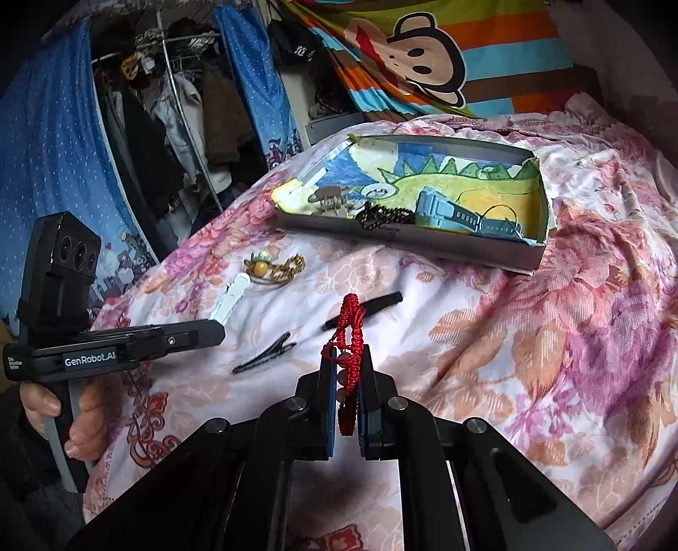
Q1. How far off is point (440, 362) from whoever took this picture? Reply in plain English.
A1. The distance from the camera to point (440, 362) is 16.4 centimeters.

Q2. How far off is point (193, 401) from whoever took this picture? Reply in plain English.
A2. The distance from the camera to point (193, 401) is 13.9 centimeters.

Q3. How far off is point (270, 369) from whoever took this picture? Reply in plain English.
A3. The distance from the camera to point (270, 369) is 16.9 centimeters.

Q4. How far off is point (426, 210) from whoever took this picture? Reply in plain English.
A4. The distance from the camera to point (426, 210) is 23.6 centimeters.

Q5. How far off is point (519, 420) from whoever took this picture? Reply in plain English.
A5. The distance from the camera to point (519, 420) is 10.7 centimeters.

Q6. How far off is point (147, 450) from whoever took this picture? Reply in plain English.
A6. The distance from the camera to point (147, 450) is 10.2 centimeters.

